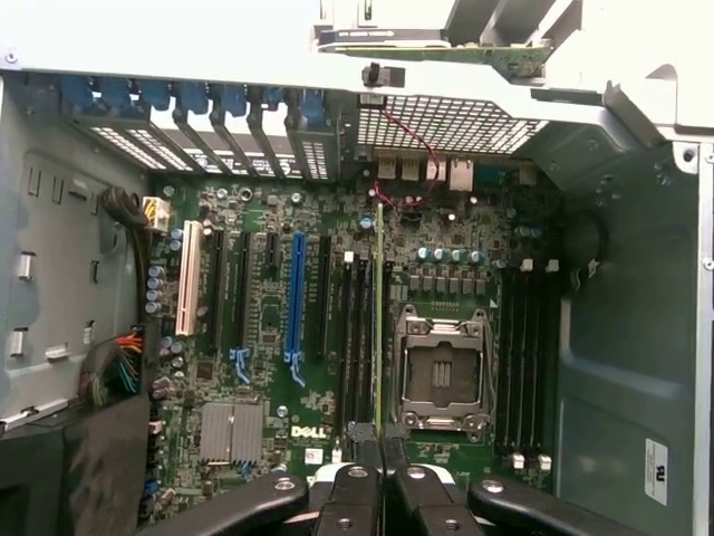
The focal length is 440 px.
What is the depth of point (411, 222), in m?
0.347
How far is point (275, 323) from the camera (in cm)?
34.0
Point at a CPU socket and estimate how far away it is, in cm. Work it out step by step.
Location: (440, 363)
Endpoints: (439, 430), (446, 320)
Apparent size = sqrt((446 - 439)**2 + (430 - 320)**2) = 110 px
Actual size ~ 8.4 cm
Depth = focal length * actual size / apparent size = 440 * 8.4 / 110 = 33.6 cm
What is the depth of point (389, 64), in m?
0.200
